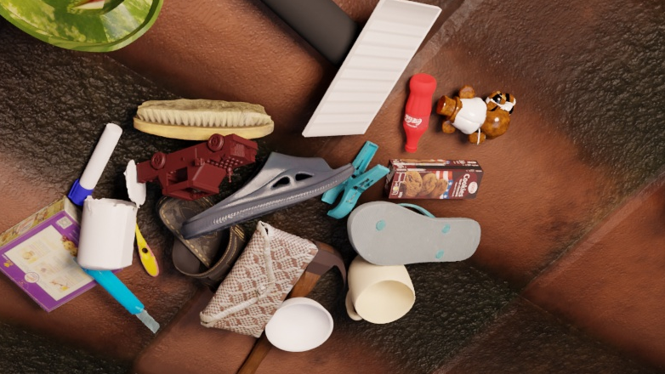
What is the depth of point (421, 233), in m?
1.21
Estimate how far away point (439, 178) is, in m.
1.18
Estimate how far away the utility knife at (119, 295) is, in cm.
120.3
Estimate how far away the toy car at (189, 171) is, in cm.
106.7
